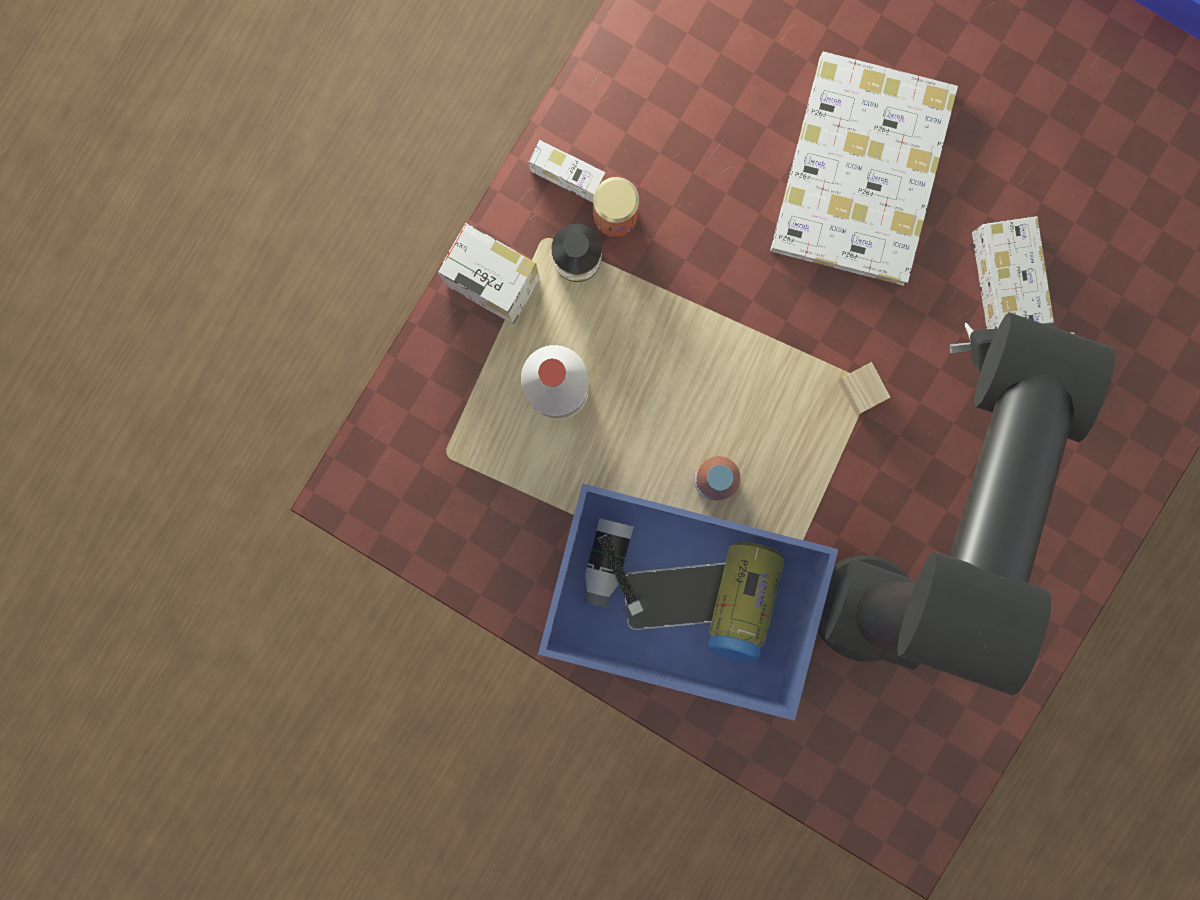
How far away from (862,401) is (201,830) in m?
1.44

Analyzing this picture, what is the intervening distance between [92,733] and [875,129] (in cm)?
165.0

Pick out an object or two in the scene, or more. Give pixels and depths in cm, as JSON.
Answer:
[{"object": "box", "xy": [1012, 271], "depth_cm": 251.5}, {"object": "bottle", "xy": [600, 565], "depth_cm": 253.4}]

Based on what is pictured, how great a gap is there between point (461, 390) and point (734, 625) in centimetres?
44.0

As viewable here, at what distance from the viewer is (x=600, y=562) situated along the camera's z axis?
2.53m

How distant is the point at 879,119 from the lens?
2.56m

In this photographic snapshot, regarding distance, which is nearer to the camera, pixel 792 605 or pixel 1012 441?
pixel 1012 441

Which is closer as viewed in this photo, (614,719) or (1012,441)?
(1012,441)

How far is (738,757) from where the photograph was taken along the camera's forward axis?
2.57 meters

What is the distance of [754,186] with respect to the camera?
2.59m

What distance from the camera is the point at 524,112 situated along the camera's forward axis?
11.253ft

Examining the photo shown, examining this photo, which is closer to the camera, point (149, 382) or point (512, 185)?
point (512, 185)

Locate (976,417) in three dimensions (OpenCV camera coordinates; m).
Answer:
(0.458, -0.040, 2.584)

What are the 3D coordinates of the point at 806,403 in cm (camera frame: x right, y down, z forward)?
(25.1, -5.7, 258.4)

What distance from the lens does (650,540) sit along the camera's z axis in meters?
2.58

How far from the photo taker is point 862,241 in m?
2.56

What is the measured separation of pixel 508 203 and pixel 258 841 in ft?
4.26

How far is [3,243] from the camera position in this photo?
3.42 meters
